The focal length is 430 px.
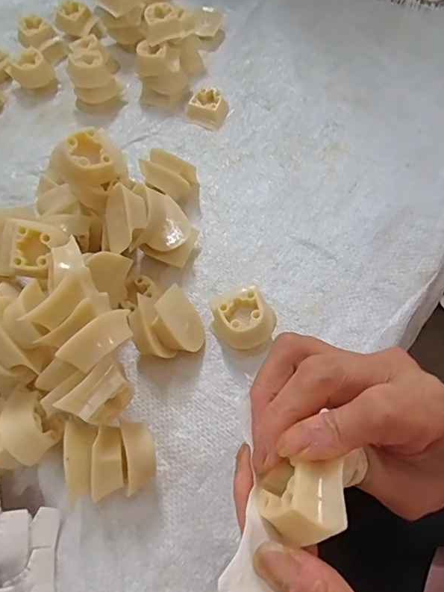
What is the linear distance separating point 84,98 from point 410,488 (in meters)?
0.44

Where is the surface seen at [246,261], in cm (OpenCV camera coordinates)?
(2.1, -2.9, 36.2)

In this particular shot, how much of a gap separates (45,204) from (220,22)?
33.6 cm

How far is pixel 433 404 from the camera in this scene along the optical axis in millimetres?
163

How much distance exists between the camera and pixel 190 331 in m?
0.31

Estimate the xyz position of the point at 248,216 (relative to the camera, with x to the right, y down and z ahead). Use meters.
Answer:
(0.024, -0.070, 0.385)

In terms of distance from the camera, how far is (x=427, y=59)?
462 mm

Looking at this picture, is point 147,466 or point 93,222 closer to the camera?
point 147,466

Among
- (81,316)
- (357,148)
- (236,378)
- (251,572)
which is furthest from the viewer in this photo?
(357,148)

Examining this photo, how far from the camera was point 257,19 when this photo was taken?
52.2cm

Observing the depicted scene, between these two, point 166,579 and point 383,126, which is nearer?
point 166,579

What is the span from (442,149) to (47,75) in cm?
41.0

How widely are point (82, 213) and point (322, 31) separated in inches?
14.72

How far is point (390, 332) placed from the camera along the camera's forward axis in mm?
323

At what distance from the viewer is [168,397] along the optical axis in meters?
0.31

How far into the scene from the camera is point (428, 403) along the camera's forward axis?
162mm

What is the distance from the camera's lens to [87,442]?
0.25 meters

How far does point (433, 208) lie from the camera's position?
1.227 feet

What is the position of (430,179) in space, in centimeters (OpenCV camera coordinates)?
(18.9, -10.6, 39.1)

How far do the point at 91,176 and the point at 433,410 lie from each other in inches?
10.29

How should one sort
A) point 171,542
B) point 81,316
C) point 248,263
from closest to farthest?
point 81,316 < point 171,542 < point 248,263

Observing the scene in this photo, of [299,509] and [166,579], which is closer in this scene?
[299,509]

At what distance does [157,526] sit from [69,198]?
24.4 centimetres
